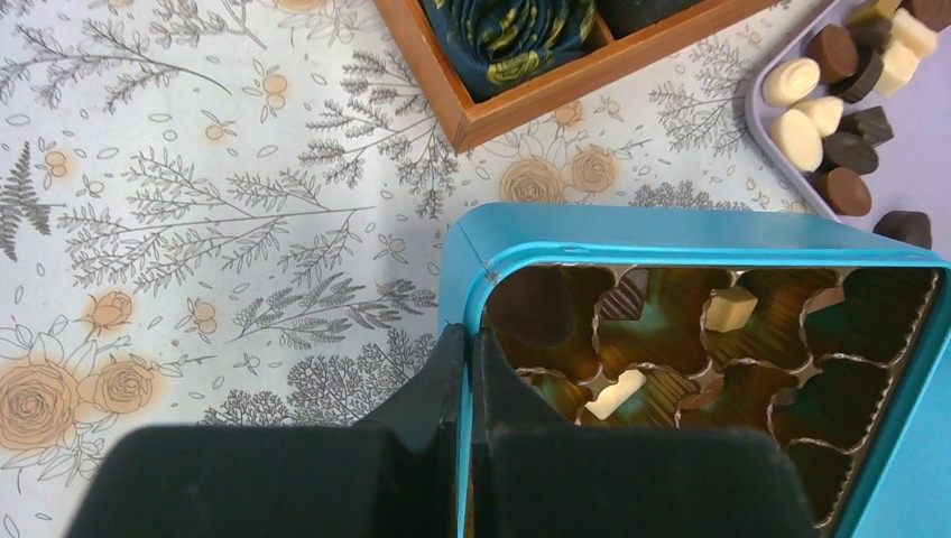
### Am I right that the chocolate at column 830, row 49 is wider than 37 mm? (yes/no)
No

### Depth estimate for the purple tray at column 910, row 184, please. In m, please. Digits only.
0.32

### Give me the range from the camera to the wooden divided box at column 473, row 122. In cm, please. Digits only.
24

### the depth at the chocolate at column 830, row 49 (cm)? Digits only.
30

